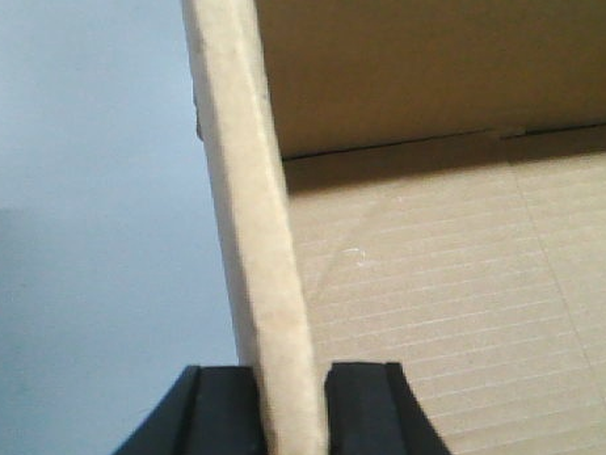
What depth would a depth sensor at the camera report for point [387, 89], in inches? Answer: Around 11.9 inches.
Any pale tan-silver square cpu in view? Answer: No.
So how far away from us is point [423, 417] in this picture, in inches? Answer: Around 3.8 inches.
